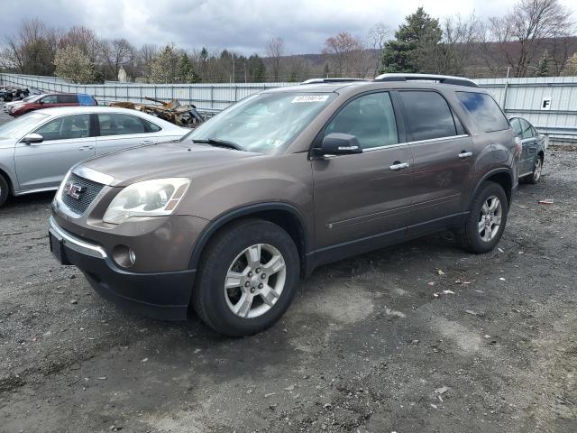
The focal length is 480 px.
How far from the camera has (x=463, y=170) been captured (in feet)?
16.1

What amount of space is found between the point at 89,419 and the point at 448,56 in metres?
37.6

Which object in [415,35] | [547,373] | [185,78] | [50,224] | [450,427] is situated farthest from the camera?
[185,78]

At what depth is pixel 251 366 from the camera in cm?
313

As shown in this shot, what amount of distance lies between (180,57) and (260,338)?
54.2 metres

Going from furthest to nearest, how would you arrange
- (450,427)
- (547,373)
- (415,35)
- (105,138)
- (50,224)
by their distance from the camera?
(415,35), (105,138), (50,224), (547,373), (450,427)

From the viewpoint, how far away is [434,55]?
116 feet

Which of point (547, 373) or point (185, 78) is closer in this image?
point (547, 373)

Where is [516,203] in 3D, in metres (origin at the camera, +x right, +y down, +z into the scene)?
(4.08, -0.23, 8.55)

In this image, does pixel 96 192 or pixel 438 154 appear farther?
pixel 438 154

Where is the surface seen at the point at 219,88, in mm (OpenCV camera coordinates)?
(-4137, -7652, 28609)

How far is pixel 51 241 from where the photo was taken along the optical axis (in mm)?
3643

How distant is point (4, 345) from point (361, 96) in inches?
132

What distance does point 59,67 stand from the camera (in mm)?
60969

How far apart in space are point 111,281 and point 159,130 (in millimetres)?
5994

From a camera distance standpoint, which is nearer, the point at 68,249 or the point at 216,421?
the point at 216,421

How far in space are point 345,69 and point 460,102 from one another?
5390 cm

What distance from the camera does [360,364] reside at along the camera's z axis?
10.4 ft

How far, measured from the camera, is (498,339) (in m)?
3.57

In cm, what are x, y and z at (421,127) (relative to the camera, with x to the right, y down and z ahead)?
(127, -85, 457)

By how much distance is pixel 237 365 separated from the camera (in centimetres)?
314

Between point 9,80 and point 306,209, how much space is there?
82.0m

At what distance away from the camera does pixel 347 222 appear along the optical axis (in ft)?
12.9
